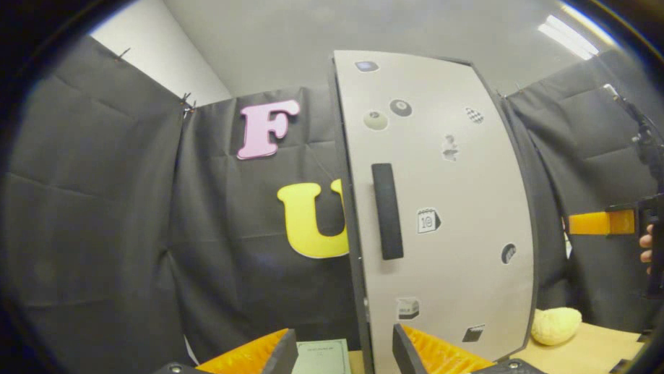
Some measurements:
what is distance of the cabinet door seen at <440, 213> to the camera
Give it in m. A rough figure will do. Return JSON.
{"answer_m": 0.38}
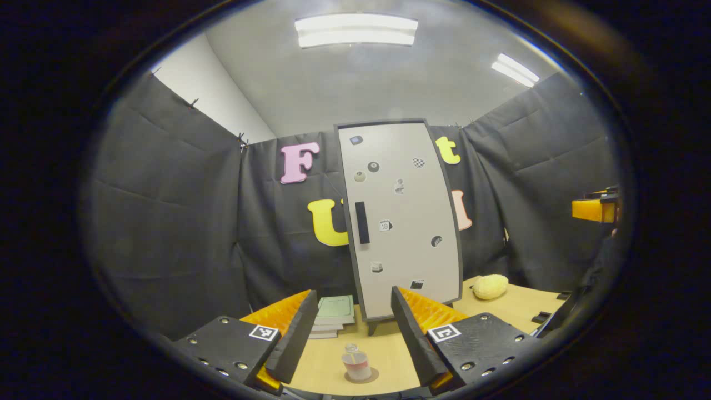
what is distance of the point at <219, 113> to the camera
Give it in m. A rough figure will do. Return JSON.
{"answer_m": 1.37}
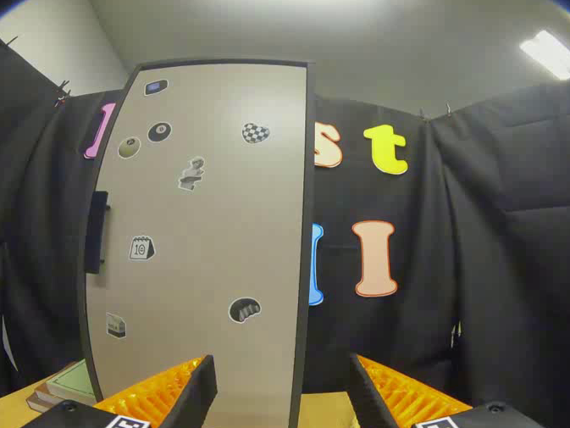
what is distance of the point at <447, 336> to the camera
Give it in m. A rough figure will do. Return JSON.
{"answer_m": 0.71}
